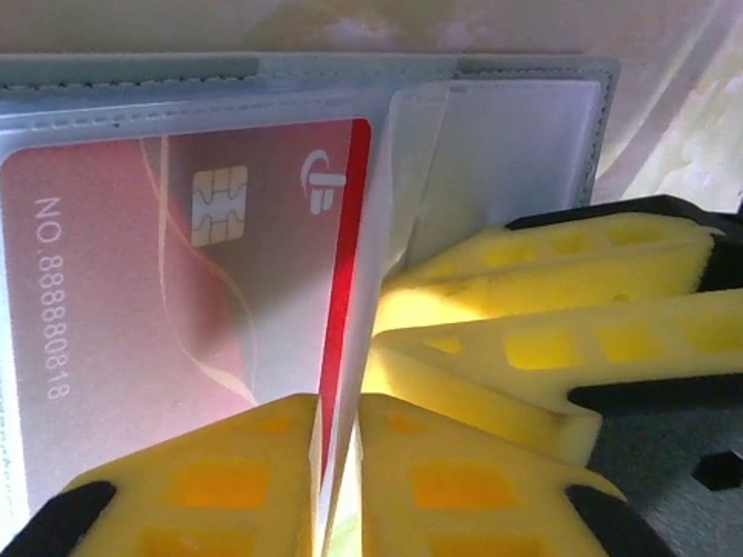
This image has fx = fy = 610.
In the gripper frame, the vertical correction needed to align with the red credit card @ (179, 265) is two centimetres up.
